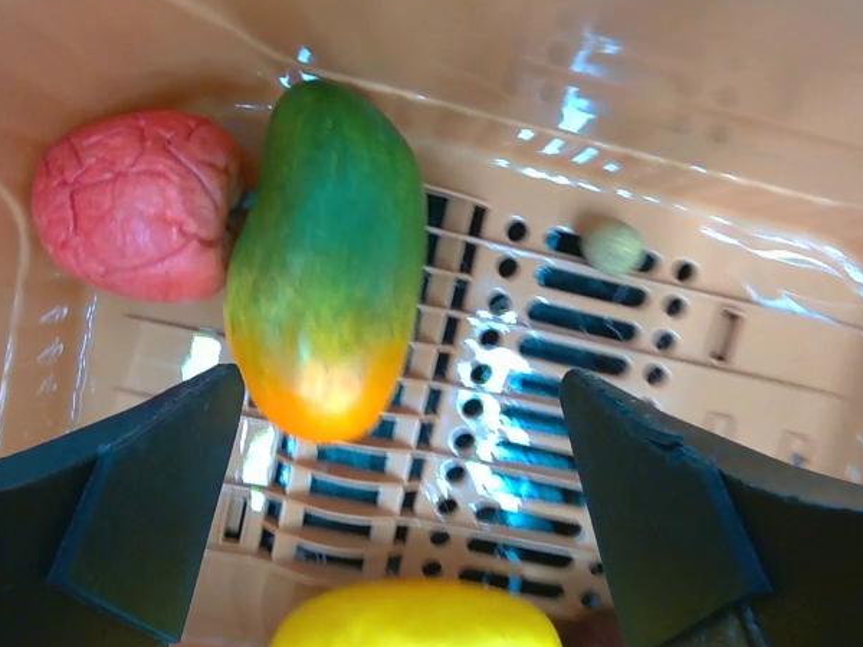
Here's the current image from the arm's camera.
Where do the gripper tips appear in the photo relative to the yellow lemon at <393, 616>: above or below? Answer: above
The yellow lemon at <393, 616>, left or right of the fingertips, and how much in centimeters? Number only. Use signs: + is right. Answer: -0.4
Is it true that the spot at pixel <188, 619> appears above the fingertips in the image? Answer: no
